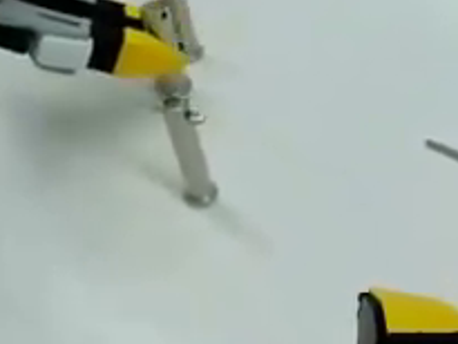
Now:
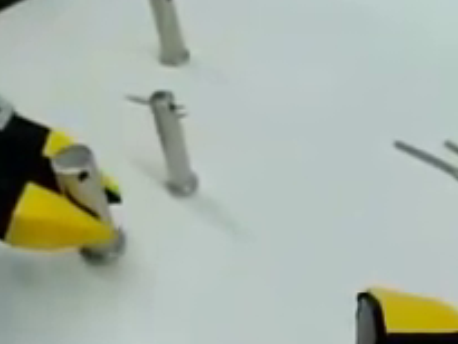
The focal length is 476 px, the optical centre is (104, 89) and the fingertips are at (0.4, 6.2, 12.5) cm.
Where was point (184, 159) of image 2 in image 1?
[202, 168]
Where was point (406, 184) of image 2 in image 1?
[437, 186]
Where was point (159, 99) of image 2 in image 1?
[173, 105]
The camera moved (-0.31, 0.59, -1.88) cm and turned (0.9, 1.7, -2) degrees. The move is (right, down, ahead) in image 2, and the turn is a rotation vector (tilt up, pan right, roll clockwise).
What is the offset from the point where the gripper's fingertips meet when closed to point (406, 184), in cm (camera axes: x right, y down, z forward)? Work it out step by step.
Same point in image 1: (437, 186)
Lens distortion: too large to triangulate
Depth by eye ≈ 21.6 cm
Right of the camera ≈ 16.3 cm
Down from the camera ≈ 5.1 cm
From the fingertips = (right, down, depth) - fingertips = (16.3, 5.1, 21.6) - (0.4, 6.2, 12.5) = (15.9, -1.1, 9.1) cm
Between the fingers? no
